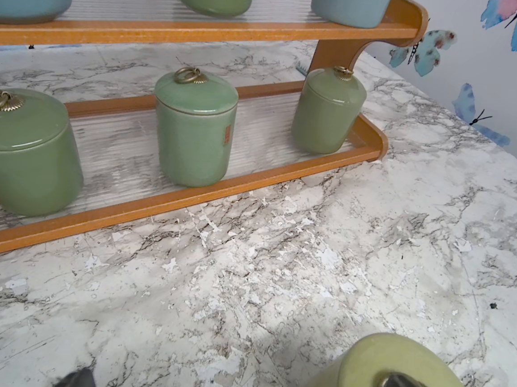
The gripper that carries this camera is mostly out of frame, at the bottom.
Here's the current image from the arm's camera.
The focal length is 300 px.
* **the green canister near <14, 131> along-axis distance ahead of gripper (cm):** 16
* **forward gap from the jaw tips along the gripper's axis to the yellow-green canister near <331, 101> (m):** 0.30
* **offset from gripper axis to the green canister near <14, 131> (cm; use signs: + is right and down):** -16, -4
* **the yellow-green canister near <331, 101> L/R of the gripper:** right
